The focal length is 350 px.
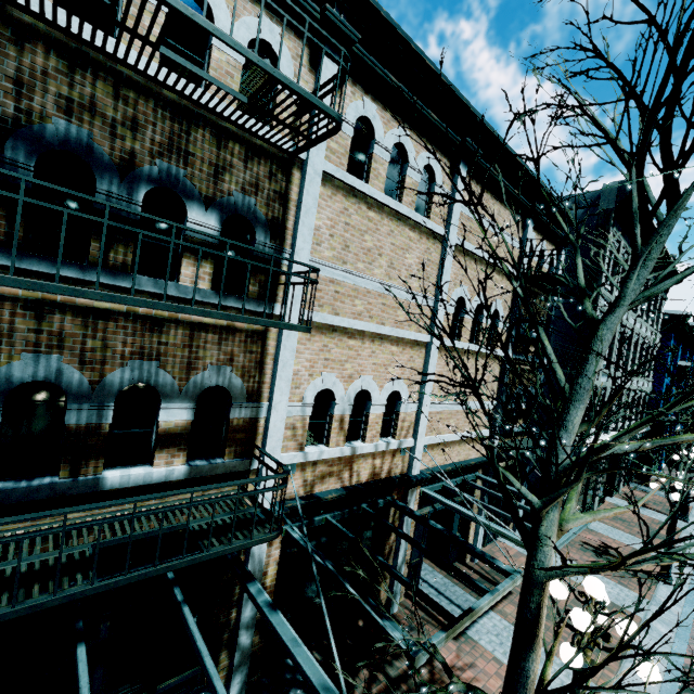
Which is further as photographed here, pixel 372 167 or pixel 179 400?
pixel 372 167

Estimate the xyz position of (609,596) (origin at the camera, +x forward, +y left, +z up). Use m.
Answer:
(10.25, -7.77, -7.38)

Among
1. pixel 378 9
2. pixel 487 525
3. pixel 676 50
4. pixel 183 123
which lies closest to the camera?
pixel 676 50

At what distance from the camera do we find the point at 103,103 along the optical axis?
3898 millimetres

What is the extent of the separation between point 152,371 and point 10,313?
1.48 m

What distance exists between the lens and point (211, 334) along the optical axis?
4973 mm

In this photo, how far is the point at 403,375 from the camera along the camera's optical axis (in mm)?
7871

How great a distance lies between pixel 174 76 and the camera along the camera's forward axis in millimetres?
4238

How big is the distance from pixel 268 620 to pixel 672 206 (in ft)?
21.3

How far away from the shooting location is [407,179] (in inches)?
284

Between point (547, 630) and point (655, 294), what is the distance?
9.16 metres

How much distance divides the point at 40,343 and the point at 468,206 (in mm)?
4692

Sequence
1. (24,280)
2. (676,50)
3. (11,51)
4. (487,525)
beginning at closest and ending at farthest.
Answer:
(24,280) → (676,50) → (11,51) → (487,525)

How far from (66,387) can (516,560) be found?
1334cm

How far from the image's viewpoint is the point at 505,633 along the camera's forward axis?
8.25m

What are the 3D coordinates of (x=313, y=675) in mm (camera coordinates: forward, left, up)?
(3574, 341, -3379)

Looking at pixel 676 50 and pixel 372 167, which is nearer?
pixel 676 50

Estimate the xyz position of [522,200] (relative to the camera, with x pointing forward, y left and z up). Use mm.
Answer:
(10180, -5138, 4310)

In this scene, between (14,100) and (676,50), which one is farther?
(14,100)

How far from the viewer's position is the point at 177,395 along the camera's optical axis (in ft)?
15.6

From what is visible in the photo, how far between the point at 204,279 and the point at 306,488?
13.4 feet

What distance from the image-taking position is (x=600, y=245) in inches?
521

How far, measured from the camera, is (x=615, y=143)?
11.6 feet
